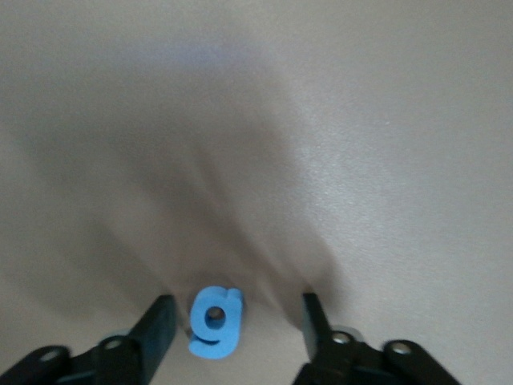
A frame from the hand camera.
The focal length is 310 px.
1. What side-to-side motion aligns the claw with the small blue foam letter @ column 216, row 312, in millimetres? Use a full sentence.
The left/right displacement of the small blue foam letter @ column 216, row 312 relative to the tool tip is 9 mm to the left.
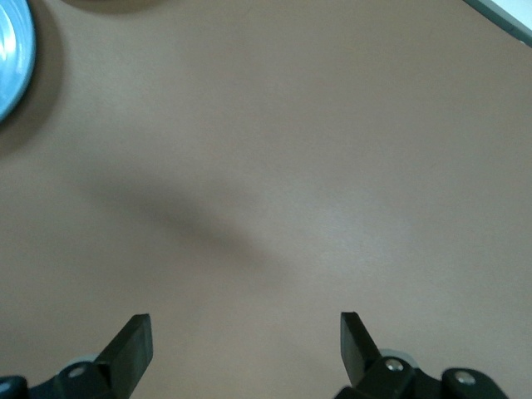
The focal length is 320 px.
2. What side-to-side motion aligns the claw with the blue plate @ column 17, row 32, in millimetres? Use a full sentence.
The left/right displacement of the blue plate @ column 17, row 32 relative to the tool tip is 216 mm to the left.
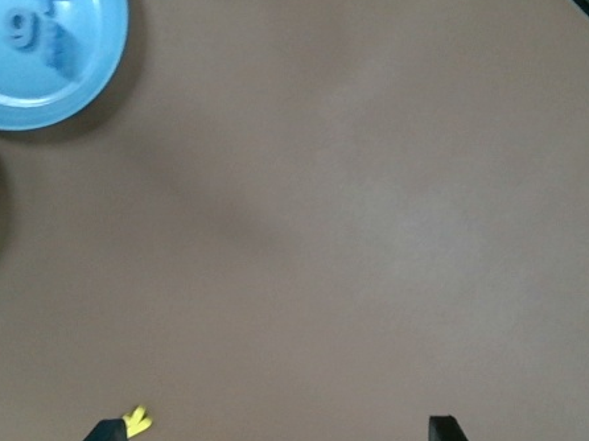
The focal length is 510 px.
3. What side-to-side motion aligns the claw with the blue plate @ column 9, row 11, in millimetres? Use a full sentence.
The left/right displacement of the blue plate @ column 9, row 11 relative to the tool tip is 247 mm to the left.
